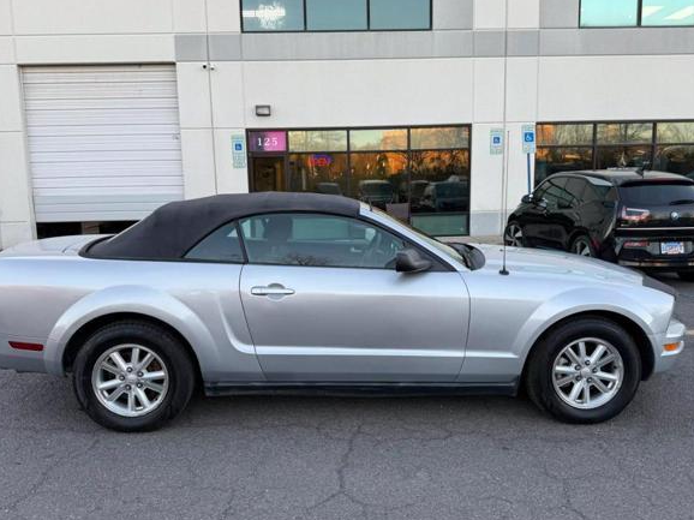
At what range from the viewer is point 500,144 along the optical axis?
13.5 meters

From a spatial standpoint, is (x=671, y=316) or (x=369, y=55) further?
(x=369, y=55)

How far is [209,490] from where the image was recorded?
3178mm

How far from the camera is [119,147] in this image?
13267 millimetres

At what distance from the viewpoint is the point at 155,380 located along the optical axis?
12.6 feet

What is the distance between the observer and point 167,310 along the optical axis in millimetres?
3733

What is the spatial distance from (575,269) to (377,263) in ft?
4.75

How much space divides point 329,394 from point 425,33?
11025 millimetres

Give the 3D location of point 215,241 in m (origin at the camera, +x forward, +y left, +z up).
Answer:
(3.94, 0.87, 0.12)

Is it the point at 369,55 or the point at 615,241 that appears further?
the point at 369,55

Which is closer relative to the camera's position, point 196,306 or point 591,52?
point 196,306

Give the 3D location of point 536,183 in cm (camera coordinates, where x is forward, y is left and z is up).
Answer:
(1396, -437, 178)

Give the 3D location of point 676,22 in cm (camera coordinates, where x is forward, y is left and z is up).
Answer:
(1362, -738, 533)

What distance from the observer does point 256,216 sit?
3.99 metres

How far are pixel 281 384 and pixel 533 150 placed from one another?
421 inches

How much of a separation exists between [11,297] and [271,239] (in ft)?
5.58

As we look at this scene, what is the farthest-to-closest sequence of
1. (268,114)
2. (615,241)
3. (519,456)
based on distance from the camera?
1. (268,114)
2. (615,241)
3. (519,456)

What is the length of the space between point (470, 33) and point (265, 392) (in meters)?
11.4

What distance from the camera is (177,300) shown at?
376 cm

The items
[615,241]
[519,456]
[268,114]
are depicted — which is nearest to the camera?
[519,456]

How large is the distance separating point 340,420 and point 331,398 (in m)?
0.42

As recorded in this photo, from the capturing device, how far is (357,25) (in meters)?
13.2

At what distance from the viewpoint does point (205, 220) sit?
3996 millimetres
